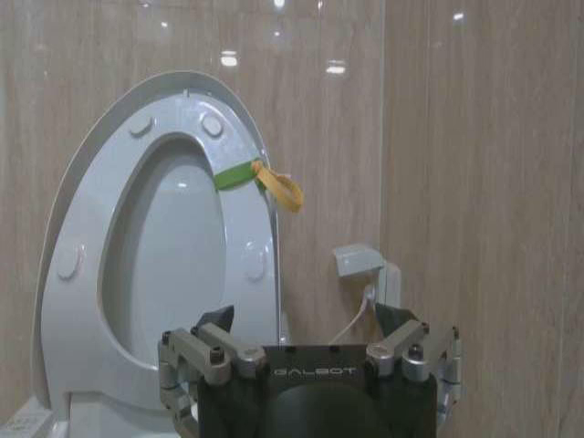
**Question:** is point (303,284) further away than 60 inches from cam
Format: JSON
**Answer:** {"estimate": false}

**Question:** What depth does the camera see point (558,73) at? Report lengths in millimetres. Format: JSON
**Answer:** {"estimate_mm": 327}

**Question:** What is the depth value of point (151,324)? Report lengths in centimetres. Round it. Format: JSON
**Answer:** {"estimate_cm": 52}

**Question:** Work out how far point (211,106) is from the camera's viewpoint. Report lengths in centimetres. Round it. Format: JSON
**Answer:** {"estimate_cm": 56}

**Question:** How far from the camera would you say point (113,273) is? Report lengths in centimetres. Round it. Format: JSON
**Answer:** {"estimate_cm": 50}

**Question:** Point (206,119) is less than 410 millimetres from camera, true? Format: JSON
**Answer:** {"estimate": false}

